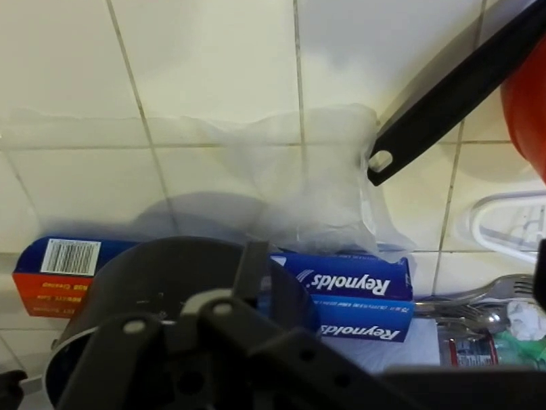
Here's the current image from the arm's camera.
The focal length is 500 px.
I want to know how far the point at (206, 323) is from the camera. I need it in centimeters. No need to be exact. That's 11 centimeters.
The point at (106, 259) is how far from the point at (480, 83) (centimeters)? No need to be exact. It's about 30 centimeters.
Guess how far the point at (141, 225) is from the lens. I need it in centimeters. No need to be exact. Its depth is about 43 centimeters.
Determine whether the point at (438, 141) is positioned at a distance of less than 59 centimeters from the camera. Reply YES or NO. YES
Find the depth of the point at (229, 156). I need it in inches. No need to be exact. The depth is 15 inches.
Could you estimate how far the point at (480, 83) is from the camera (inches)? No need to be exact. 11 inches from the camera.
